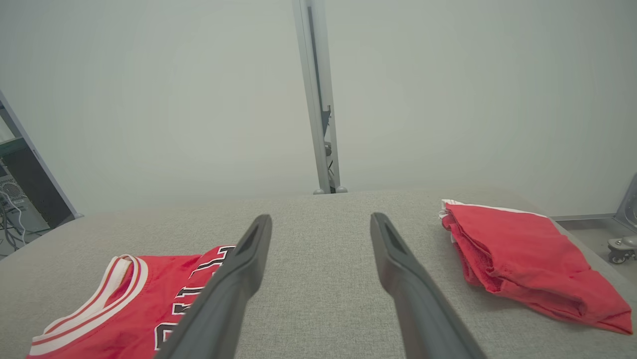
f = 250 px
camera depth of the spot at pixel (293, 309): 271 millimeters
the spot at pixel (372, 171) distance from the spot at pixel (120, 101): 817 millimeters
range to the spot at pixel (120, 101): 741 millimeters
the spot at pixel (551, 36) distance from lens: 574 millimeters
shallower of the spot at pixel (360, 230) and the spot at pixel (545, 56): the spot at pixel (360, 230)
distance from camera to the spot at pixel (372, 171): 796 millimeters
the spot at pixel (317, 247) depth from viewpoint: 355 millimeters
